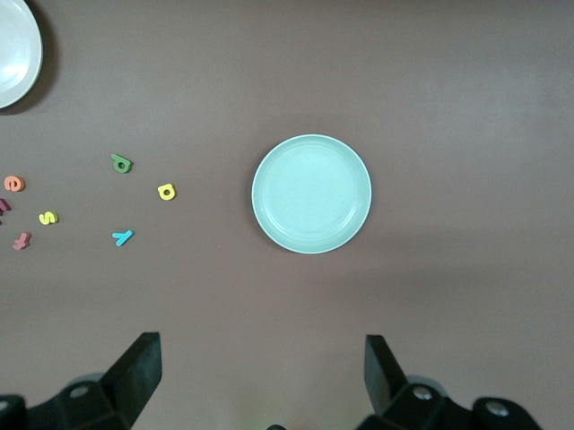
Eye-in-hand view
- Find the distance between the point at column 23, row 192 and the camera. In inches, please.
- 22.5in, roughly.
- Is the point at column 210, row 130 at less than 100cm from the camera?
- yes
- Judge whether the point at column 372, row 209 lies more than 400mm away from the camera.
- yes
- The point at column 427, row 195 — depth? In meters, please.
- 0.607m from the camera.
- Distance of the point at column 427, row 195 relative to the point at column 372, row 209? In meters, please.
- It's about 0.099m.
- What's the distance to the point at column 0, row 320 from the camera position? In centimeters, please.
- Looks like 60.9cm.
